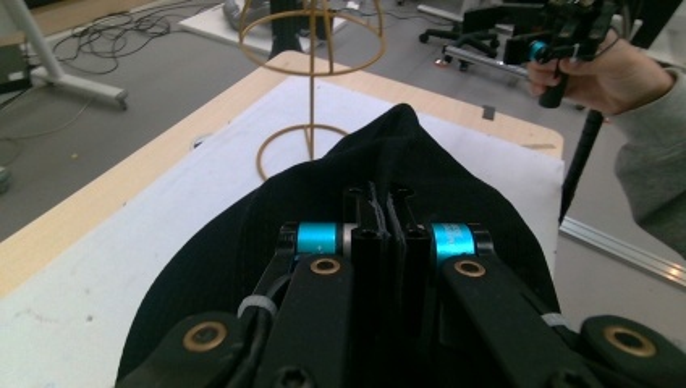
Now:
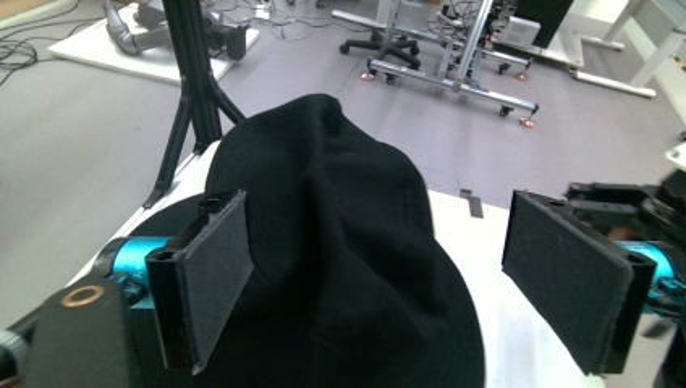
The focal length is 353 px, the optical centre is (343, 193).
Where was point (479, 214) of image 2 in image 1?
[490, 117]
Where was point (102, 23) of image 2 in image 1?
[220, 6]
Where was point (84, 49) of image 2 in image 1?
[204, 24]
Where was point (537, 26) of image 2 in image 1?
[640, 25]
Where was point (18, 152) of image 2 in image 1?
[147, 93]
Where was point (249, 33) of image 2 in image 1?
[337, 19]
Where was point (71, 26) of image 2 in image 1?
[198, 8]
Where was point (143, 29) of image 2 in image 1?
[250, 9]
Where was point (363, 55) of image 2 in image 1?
[441, 44]
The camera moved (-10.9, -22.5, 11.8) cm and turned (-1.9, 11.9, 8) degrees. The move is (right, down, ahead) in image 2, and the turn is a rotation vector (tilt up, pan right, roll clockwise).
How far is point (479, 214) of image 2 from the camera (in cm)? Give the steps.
Same point in image 1: (490, 117)
Lens distortion: small
Corrected for the turn = (490, 117) rotated by (1.9, -11.9, -8) degrees = (399, 96)
Shift in y = 96 - 214 = -118 px
Pixels from centre = 96 - 193 = -97 px
Depth = (focal length * move down - pixels from centre * move ahead) / shift = (353 * (-22.5) - (-97) * 11.8) / (-118) = (-7942.5 - (-1144.6)) / (-118) = -6797.9 / (-118) = 57.6 cm
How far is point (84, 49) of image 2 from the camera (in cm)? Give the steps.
Same point in image 1: (204, 24)
Lens distortion: small
Corrected for the turn = (204, 24) rotated by (1.9, -11.9, -8) degrees = (79, 17)
Shift in y = 17 - 49 = -32 px
Pixels from centre = 17 - 193 = -176 px
Depth = (focal length * move down - pixels from centre * move ahead) / shift = (353 * (-22.5) - (-176) * 11.8) / (-32) = (-7942.5 - (-2076.8)) / (-32) = -5865.7 / (-32) = 183.3 cm
